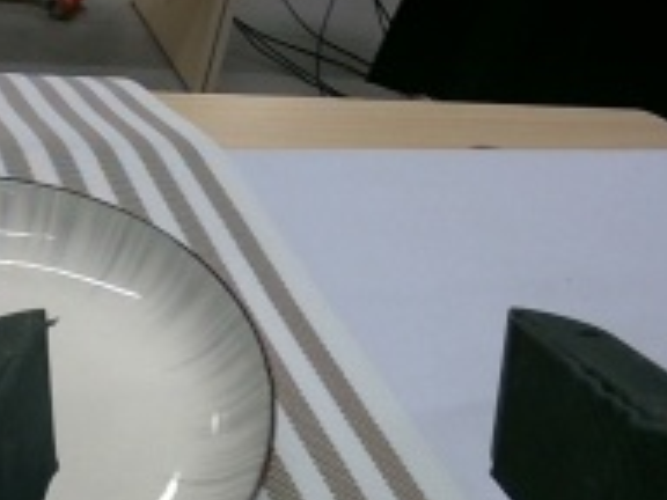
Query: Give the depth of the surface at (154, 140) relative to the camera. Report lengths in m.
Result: Estimated at 0.393 meters.
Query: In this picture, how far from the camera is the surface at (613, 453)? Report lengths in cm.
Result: 8.1 centimeters, roughly.
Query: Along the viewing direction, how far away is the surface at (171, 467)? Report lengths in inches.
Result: 9.1 inches, roughly.
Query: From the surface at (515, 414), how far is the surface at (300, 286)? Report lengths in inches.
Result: I get 9.5 inches.
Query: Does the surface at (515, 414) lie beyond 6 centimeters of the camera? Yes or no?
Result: yes
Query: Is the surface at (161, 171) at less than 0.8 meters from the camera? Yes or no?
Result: yes
